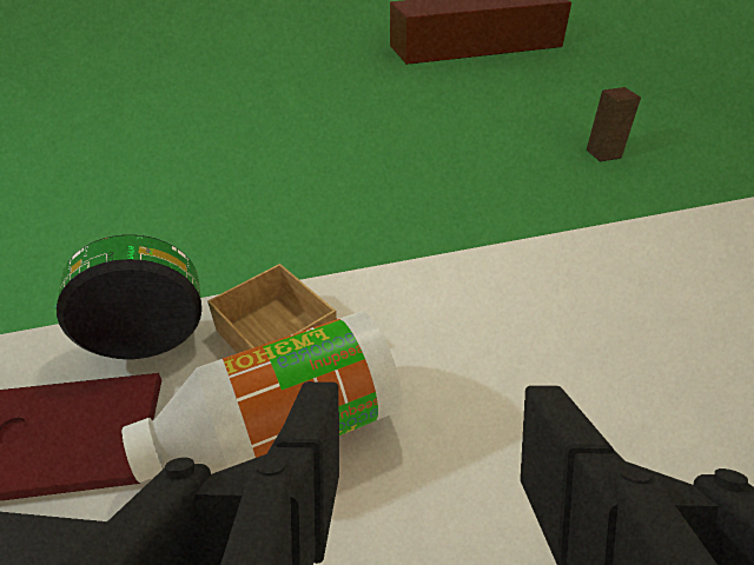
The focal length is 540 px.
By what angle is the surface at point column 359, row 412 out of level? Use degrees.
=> 84°
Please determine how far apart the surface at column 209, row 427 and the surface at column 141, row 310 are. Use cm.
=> 11.4 centimeters
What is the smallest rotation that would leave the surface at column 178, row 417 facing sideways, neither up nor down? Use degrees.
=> 54°
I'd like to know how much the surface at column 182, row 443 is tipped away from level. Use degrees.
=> 56°
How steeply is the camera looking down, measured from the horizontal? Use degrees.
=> 42°
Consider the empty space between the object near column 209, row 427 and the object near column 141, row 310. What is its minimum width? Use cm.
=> 5.7 centimeters
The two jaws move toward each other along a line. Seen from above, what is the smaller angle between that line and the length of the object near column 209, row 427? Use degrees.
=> 27°
